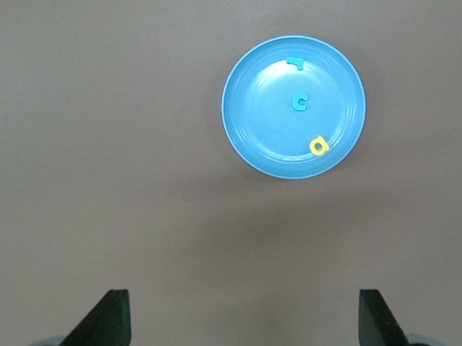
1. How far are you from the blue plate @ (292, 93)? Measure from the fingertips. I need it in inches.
16.2 inches.
